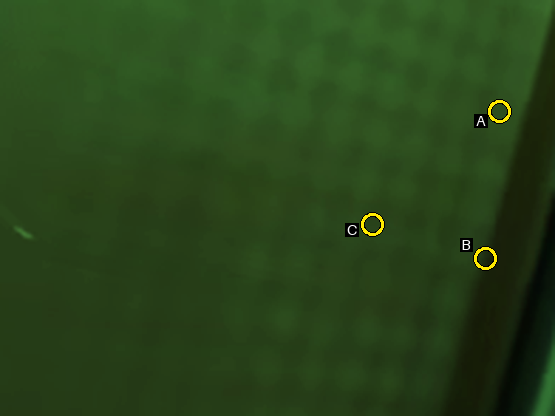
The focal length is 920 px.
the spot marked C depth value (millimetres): 335
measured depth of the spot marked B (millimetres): 362
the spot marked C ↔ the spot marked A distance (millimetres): 71
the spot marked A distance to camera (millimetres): 354
